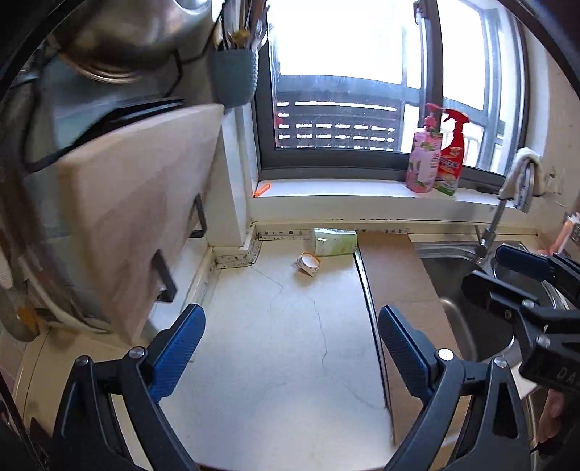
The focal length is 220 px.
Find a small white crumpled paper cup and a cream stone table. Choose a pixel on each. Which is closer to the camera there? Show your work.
Small white crumpled paper cup: pixel (308, 263), depth ≈ 48.0 cm
Cream stone table: pixel (275, 362), depth ≈ 33.8 cm
Compare the depths: 33.8 < 48.0
Closer to the camera: cream stone table
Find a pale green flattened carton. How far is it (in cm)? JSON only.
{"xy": [334, 241], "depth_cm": 50.4}
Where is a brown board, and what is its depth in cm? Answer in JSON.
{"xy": [398, 290], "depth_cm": 43.0}
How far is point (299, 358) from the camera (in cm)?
34.2
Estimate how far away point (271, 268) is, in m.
0.52
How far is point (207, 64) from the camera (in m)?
0.27
